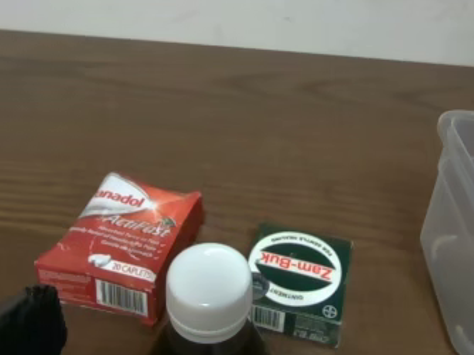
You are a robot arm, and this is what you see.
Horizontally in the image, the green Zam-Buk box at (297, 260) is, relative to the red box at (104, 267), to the right.
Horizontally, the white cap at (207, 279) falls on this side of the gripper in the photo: left
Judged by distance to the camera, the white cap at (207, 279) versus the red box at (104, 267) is closer.
